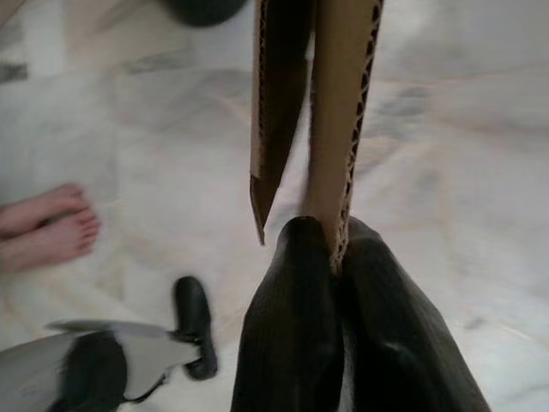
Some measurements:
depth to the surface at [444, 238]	604 millimeters
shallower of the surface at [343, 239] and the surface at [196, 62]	the surface at [343, 239]
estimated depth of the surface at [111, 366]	344 millimeters
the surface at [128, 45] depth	821 millimeters
